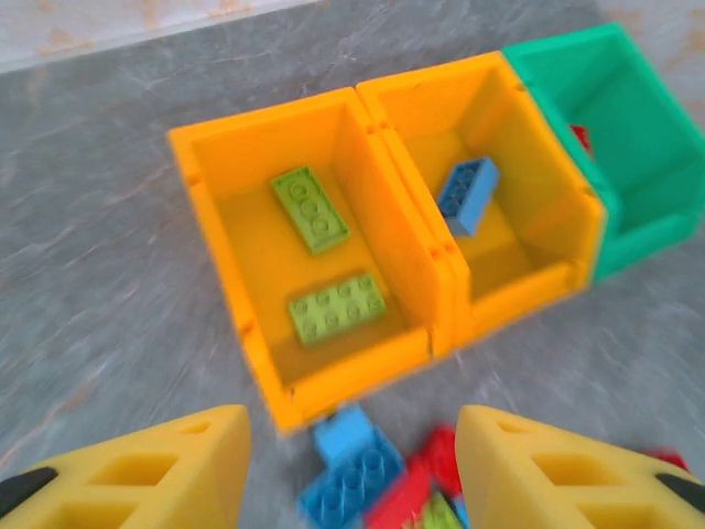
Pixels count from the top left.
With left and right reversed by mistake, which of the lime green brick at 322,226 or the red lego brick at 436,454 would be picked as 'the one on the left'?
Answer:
the red lego brick
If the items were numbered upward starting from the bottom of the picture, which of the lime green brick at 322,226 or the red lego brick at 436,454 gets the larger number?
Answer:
the lime green brick
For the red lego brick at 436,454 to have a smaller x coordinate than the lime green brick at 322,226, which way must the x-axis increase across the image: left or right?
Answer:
left
